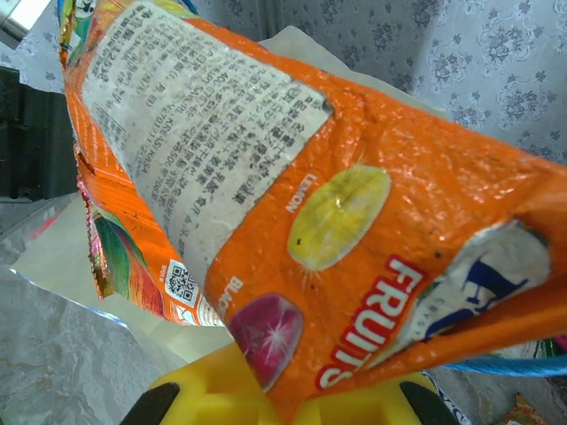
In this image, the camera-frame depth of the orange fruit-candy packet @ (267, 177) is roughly 5.8 centimetres.
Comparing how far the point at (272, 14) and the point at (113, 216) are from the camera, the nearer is the point at (113, 216).
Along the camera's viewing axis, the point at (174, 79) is 6.9 centimetres out.
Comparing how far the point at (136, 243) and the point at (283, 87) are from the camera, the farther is the point at (136, 243).
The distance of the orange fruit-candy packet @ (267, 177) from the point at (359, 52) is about 63.7 centimetres.
